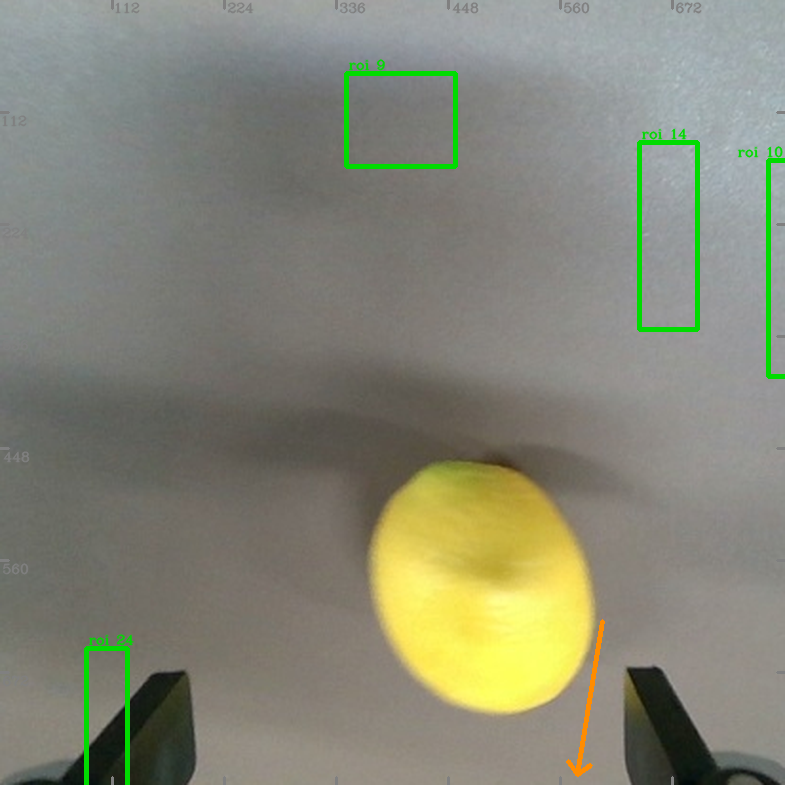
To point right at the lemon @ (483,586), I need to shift seventeen millimetres to the right and twelve millimetres up.
